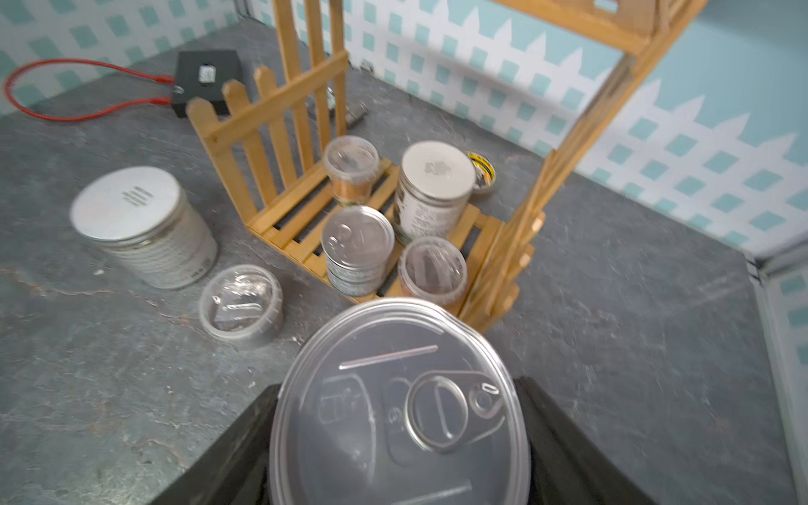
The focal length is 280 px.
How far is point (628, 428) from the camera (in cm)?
31.2
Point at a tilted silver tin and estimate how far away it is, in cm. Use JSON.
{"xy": [398, 407], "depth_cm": 8.2}
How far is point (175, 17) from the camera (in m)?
0.604
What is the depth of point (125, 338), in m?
0.293
